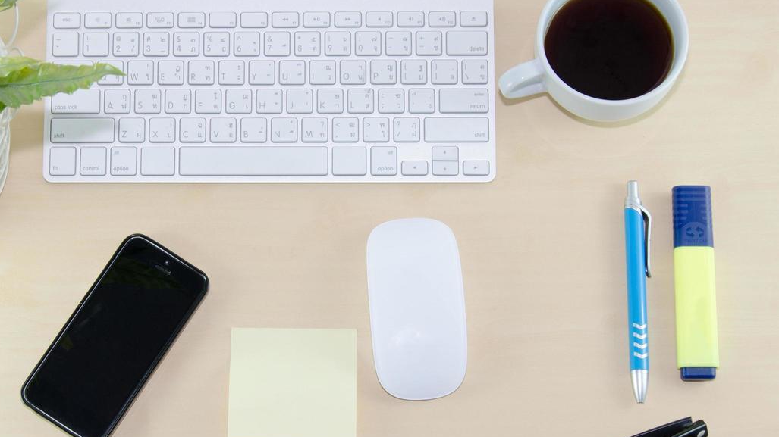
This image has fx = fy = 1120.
How wide do my fingers need to spread to hold the black smartphone?
A) 48.0 centimeters
B) 6.0 centimeters
C) 12.0 centimeters
D) 24.0 centimeters
B)

How far does the black smartphone at (x=115, y=338) sit from the blue ballpoint pen at (x=638, y=286)?
A) 32.1 centimeters
B) 51.8 centimeters
A)

I'm wondering whether the yellow highlighter is less wide than 1.1 centimeters.
A) No
B) Yes
A)

Length of the yellow highlighter (longest side)?
A) 6.8 centimeters
B) 36.0 centimeters
C) 11.9 centimeters
D) 20.7 centimeters
C)

How much distance separates the camera from the blue ballpoint pen?
A) 35.2 centimeters
B) 131.8 centimeters
C) 68.1 centimeters
D) 18.2 centimeters
C)

How wide is the blue ballpoint pen, for grasping purposes?
1.0 centimeters.

Quick question, how long is the black smartphone?
A) 6.3 centimeters
B) 12.7 centimeters
B)

How long is the blue ballpoint pen please?
A) 21.8 centimeters
B) 5.1 centimeters
C) 13.5 centimeters
D) 8.3 centimeters
C)

